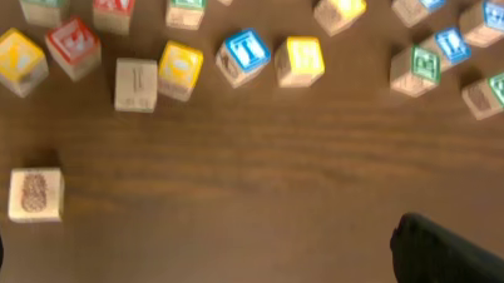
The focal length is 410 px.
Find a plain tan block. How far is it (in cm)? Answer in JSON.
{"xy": [35, 194], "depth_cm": 25.7}
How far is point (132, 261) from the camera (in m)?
0.282
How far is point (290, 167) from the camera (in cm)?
33.3
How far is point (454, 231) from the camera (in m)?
0.343
